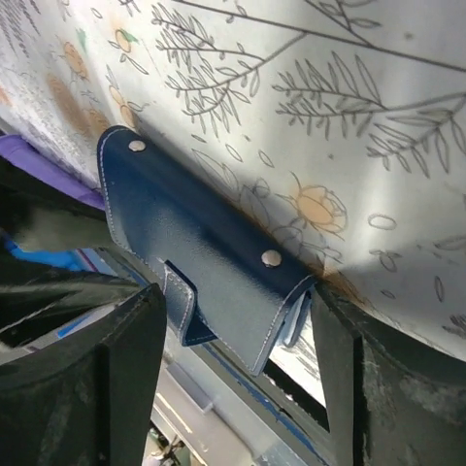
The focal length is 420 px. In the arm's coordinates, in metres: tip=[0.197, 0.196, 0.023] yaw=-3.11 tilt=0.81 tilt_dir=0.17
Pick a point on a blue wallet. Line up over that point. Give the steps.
Blue wallet: pixel (232, 291)
Spot straight below the gripper: (244, 284)
Error right in the image ≈ -0.004 m
Error up in the image ≈ -0.010 m
Image right, in the arm's axes = (cos(yaw), sin(yaw)) = (cos(-3.11), sin(-3.11)) = (-1.000, -0.032)
Image up, in the arm's axes = (-sin(yaw), cos(yaw)) = (0.032, -1.000)
Move = error right × image right + error up × image up = -0.004 × (-1.000, -0.032) + (-0.010) × (0.032, -1.000) = (0.004, 0.010) m
Target = tip + move = (0.197, 0.196) + (0.004, 0.010) = (0.201, 0.206) m
Distance to move = √(0.004² + 0.010²) = 0.011 m
Lined up already (within 0.02 m)? 0.011 < 0.02, so yes
